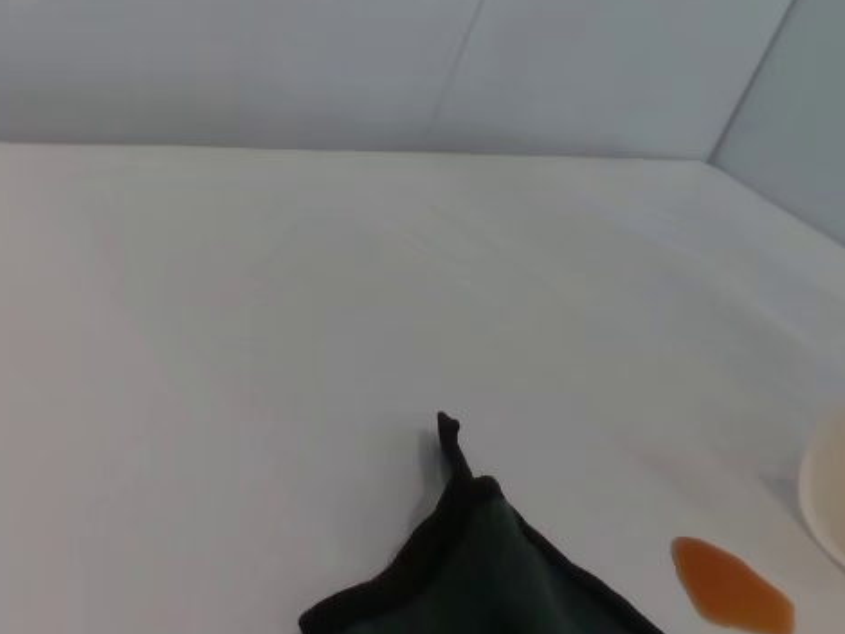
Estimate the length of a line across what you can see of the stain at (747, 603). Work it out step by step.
True size ≈ 4.7 cm
Endpoints: (672, 560), (791, 628)
Size in pixels = √((791 - 672)² + (628 - 560)²) = 137 px
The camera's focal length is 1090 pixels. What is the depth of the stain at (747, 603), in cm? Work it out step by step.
Depth = focal length × true size / size in pixels = 1090 × 4.7 / 137 = 37.4 cm
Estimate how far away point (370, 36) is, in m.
0.600
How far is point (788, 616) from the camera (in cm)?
39.3
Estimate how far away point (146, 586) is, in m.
0.278
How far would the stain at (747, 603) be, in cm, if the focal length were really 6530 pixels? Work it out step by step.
Depth = focal length × true size / size in pixels = 6530 × 4.7 / 137 = 224.0 cm
